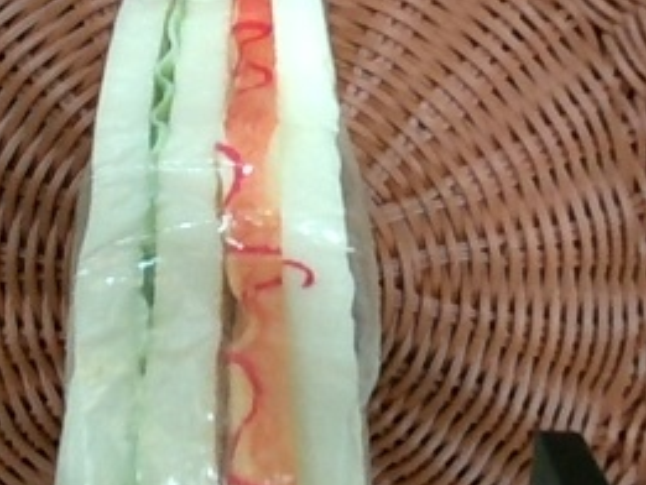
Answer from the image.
The direct distance between the point at (8, 152) and the basket located at (644, 157) works out to 17 centimeters.
From the lens, the basket located at (644, 157) is about 25 centimeters away.
The vector from the point at (320, 270) to the point at (493, 65) has a length of 11 centimeters.
